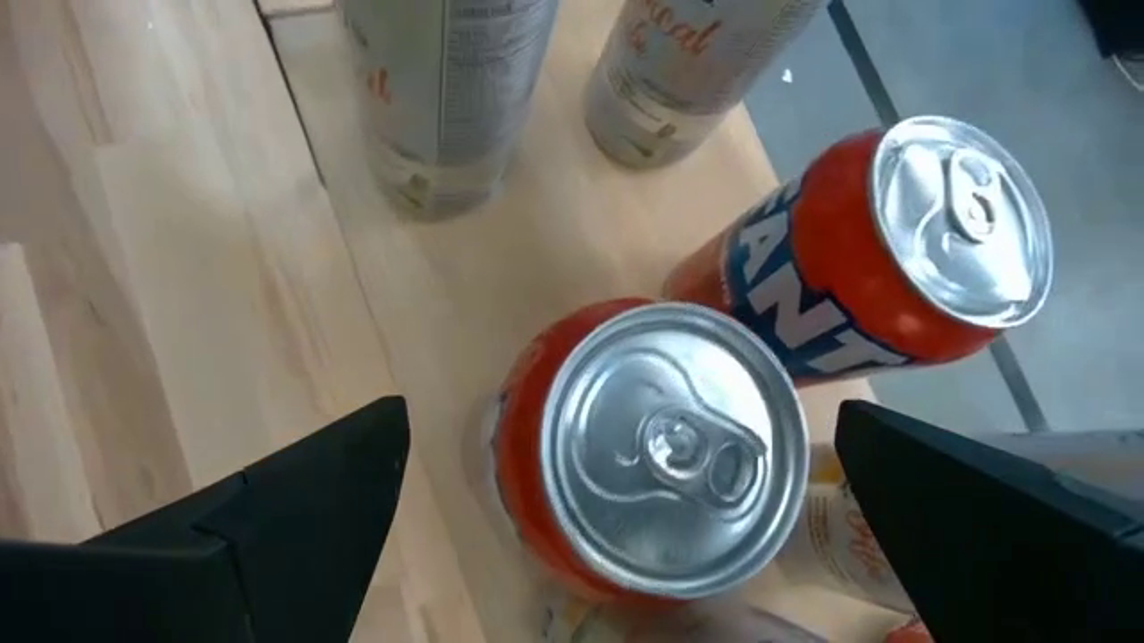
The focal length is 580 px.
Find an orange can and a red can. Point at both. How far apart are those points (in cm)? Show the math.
Orange can: at (649, 436), depth ~ 10.6 cm
Red can: at (883, 265), depth ~ 13.2 cm
Gap across the image ~ 6.6 cm
Depth gap = 13.2 - 10.6 = 2.6 cm
Total distance = sqrt(gap across the image**2 + depth gap**2) = sqrt(6.6**2 + 2.6**2) = 7.1 cm
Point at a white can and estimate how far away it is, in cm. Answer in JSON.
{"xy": [689, 50], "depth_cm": 18.4}
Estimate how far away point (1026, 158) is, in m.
1.813
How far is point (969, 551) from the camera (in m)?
0.076
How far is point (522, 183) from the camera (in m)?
0.242
